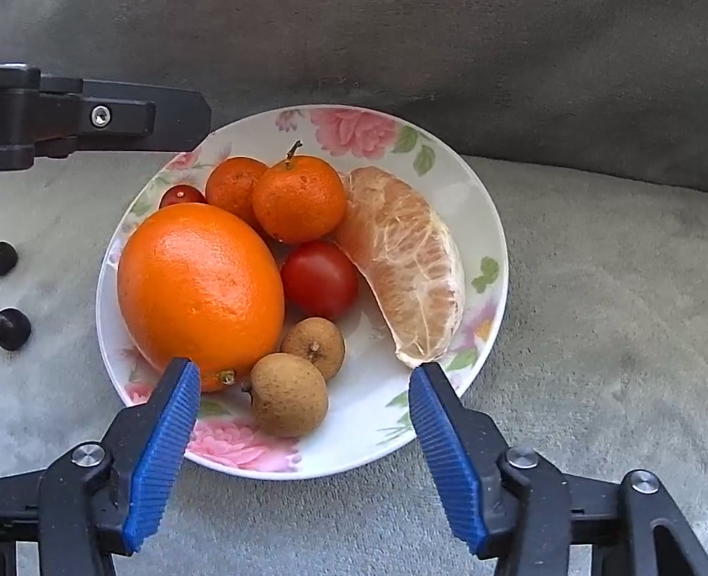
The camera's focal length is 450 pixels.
Work out how far point (368, 171) is from the camera's viewpoint. Give it in inches. Leave out the unit.
7.2

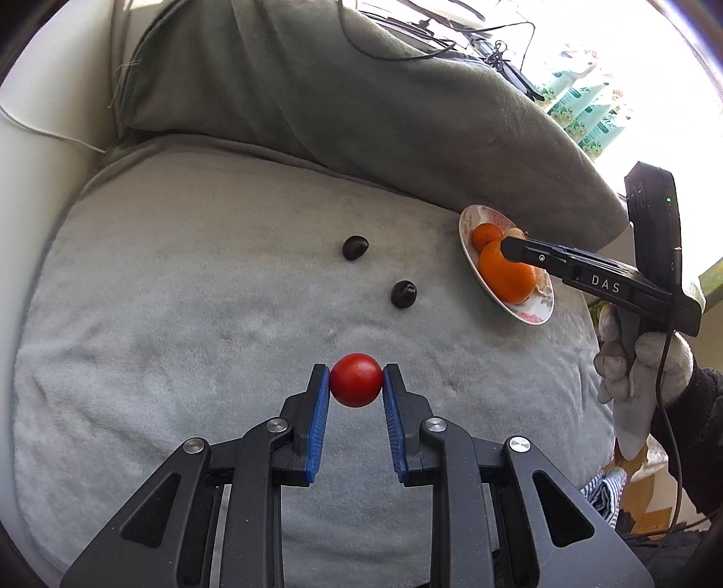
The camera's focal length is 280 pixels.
Work out how far point (555, 107) is from the camera's viewpoint. Give it in inches. Leave out the unit.
13.2

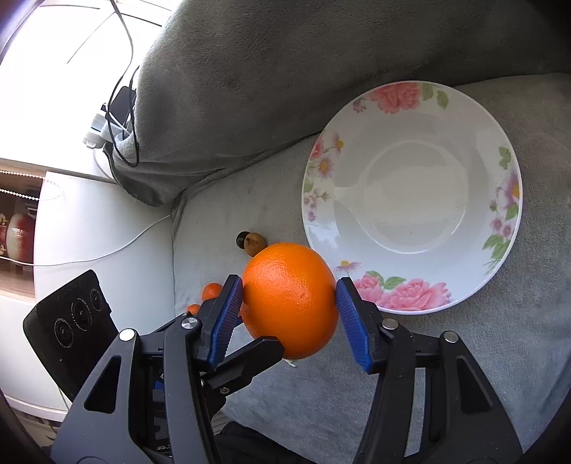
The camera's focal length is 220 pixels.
Work out how far point (308, 37) is from the camera's viewpoint. Give it in inches. Leave out the unit.
4.3

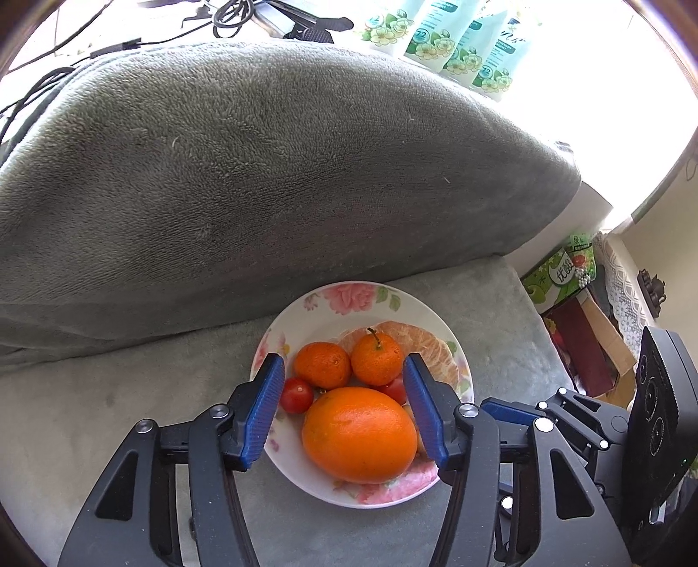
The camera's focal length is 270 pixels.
Work out how far point (254, 283) is from the camera's viewpoint. Give it in inches. Leave out the unit.
6.9

